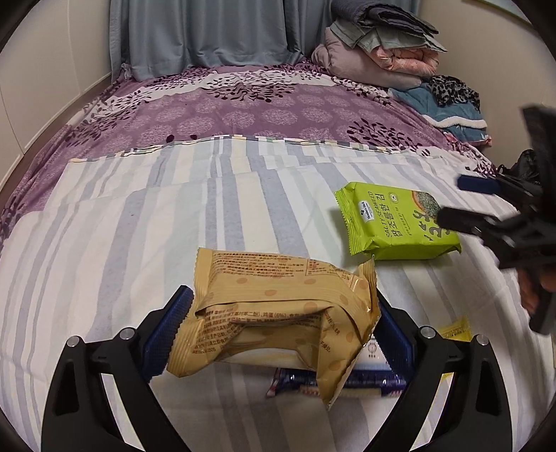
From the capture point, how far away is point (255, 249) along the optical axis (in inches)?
8.10

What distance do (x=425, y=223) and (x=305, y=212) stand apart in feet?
0.445

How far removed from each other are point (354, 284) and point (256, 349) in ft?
0.197

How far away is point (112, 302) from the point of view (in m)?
0.149

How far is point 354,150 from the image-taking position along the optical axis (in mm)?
468

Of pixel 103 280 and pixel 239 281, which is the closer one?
pixel 239 281

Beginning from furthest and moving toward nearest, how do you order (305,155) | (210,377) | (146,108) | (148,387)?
(146,108) > (305,155) > (210,377) > (148,387)

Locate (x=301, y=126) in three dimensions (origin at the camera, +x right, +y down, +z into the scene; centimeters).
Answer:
(6.0, -25.6, 52.0)

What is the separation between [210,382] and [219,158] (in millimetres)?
365

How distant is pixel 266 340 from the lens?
9.8 centimetres

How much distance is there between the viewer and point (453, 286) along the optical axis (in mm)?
180

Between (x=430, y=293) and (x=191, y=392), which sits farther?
(x=430, y=293)

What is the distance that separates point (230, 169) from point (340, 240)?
9.00 inches

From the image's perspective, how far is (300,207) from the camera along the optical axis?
0.250 metres

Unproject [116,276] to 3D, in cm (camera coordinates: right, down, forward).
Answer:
(-16.0, 5.0, 16.9)

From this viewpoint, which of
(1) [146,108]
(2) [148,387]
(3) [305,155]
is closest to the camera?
(2) [148,387]

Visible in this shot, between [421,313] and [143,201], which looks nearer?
[421,313]

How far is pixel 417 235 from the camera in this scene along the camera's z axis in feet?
0.580

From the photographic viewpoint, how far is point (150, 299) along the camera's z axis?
0.158 metres

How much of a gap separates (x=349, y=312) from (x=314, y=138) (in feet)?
1.559

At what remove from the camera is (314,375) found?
11.4cm

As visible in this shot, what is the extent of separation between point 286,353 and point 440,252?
194mm

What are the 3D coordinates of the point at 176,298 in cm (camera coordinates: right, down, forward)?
(-4.9, 3.5, 9.5)
